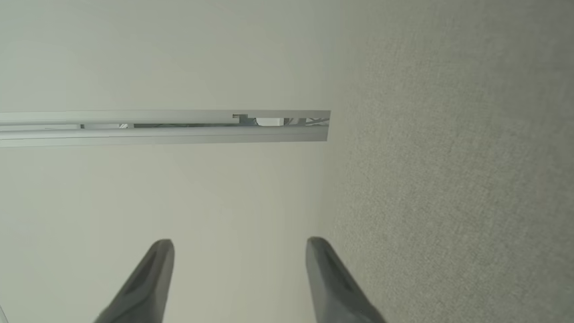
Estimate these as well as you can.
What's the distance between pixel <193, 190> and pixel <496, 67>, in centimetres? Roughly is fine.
Approx. 66 cm.

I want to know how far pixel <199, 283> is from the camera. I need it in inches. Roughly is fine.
Approx. 32 in.

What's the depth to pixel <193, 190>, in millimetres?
Approx. 745 mm.

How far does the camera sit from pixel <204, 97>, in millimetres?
Approx. 701 mm.

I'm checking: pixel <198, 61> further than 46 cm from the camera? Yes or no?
Yes.

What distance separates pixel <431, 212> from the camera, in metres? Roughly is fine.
Approx. 0.22 m.

